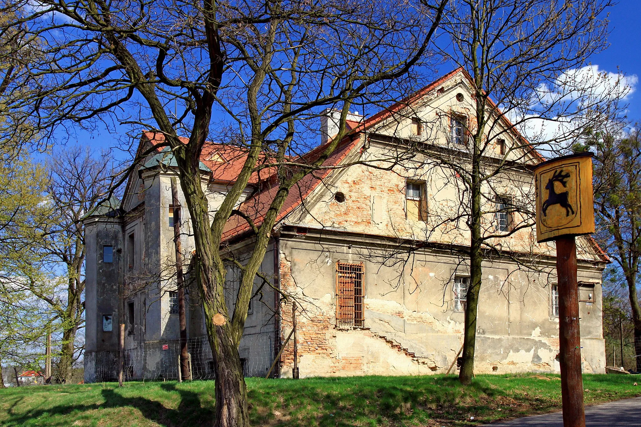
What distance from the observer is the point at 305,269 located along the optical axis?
18391 mm

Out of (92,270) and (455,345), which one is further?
(92,270)

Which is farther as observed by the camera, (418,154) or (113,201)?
(113,201)

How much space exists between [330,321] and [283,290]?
1.82 meters

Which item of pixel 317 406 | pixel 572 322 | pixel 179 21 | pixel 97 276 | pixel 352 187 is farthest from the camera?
pixel 97 276

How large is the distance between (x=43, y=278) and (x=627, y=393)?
2053 cm

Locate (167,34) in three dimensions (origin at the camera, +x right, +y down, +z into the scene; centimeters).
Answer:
(-235, -275, 932)

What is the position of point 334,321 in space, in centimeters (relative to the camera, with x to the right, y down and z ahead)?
(42, 325, 1828)

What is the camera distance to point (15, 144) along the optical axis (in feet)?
35.3

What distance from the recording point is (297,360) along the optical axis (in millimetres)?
17344

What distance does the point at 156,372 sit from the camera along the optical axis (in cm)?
2241

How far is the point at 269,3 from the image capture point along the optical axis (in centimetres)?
1048

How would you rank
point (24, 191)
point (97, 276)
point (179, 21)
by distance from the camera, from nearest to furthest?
point (179, 21)
point (24, 191)
point (97, 276)

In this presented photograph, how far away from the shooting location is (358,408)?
1279 cm

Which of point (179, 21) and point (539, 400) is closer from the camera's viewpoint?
point (179, 21)

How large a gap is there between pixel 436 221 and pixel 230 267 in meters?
6.71

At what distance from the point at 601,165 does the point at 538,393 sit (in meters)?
7.96

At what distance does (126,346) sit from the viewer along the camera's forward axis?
84.6 ft

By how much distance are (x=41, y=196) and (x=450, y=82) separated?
55.1 ft

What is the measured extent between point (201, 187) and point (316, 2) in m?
3.87

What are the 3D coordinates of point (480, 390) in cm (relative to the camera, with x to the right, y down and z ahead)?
(384, 423, 1451)

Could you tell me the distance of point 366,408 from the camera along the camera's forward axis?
12.8m

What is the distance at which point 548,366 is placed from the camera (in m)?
21.9
